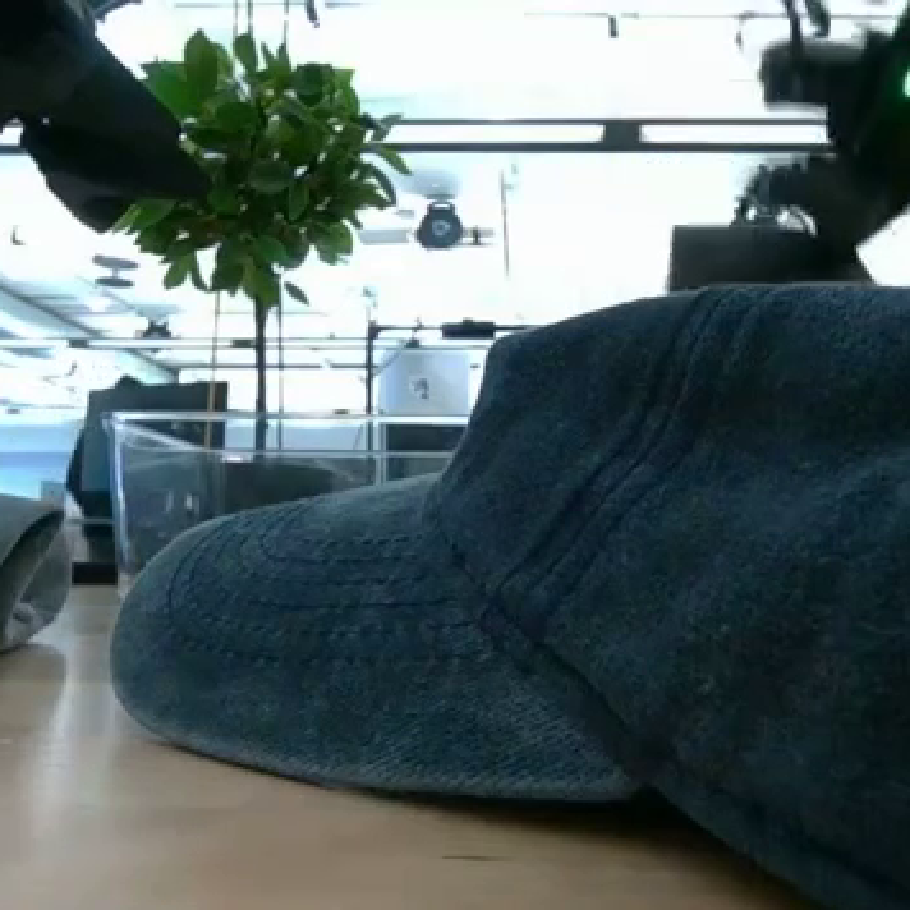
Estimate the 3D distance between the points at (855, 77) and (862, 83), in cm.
0.5
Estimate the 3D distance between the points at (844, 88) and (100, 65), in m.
0.362
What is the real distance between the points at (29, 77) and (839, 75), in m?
0.387
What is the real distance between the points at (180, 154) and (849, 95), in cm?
34.1
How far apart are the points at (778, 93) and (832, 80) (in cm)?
2.8
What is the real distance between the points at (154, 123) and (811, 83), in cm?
33.7
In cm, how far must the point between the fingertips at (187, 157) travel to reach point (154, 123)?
2.2
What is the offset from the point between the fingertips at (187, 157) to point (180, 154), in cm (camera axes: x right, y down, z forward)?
-1.1, -0.8, 1.9
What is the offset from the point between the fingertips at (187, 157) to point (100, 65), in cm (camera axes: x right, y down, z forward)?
-2.1, -2.4, -2.4
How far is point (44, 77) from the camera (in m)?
0.291
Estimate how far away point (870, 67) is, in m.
0.441
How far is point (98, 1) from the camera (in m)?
0.360
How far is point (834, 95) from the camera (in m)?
0.455
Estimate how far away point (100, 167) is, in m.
0.342
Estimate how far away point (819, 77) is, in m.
0.450
